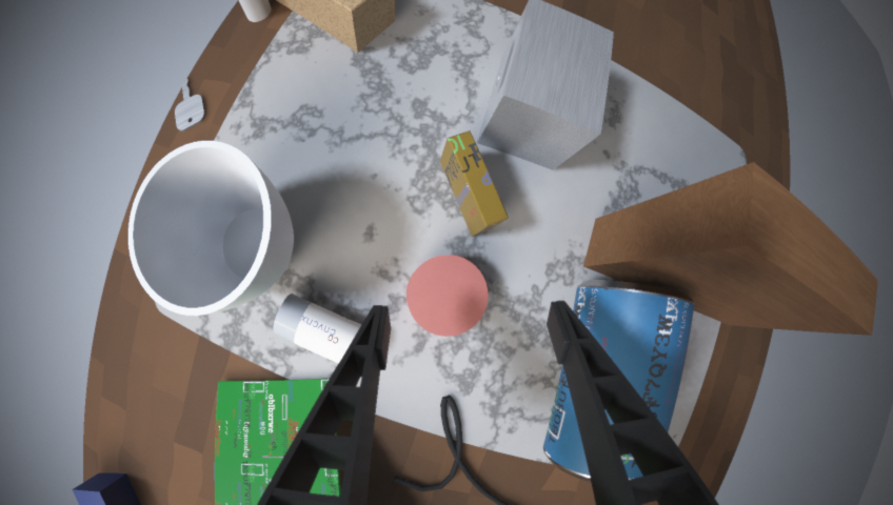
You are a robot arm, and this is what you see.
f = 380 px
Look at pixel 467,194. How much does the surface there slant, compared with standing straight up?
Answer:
1°
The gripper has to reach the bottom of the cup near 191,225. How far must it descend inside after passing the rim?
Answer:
8 cm
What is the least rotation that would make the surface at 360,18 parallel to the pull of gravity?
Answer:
0°
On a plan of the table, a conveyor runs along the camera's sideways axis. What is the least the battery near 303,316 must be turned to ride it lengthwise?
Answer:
22°
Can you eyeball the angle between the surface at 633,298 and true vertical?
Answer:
54°
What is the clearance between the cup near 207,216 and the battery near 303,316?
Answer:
1 cm
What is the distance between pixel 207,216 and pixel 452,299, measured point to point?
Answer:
15 cm
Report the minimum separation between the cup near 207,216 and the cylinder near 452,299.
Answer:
7 cm
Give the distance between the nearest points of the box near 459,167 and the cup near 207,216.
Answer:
9 cm
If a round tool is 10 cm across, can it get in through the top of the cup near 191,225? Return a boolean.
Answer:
false
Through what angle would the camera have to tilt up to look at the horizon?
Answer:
82°
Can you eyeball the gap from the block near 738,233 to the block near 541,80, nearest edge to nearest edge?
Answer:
4 cm
